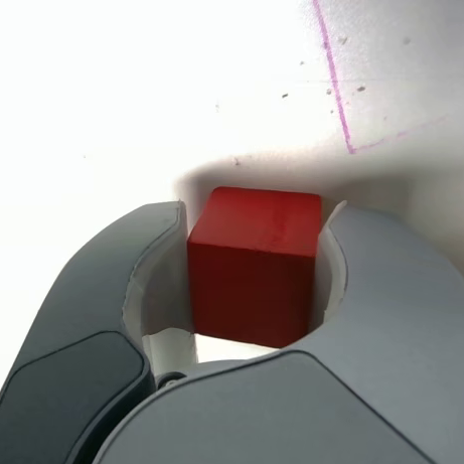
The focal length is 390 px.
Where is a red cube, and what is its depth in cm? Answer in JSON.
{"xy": [254, 237], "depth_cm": 11.7}
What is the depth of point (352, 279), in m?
0.077
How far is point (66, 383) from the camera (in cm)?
6.7
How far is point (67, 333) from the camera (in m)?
0.077
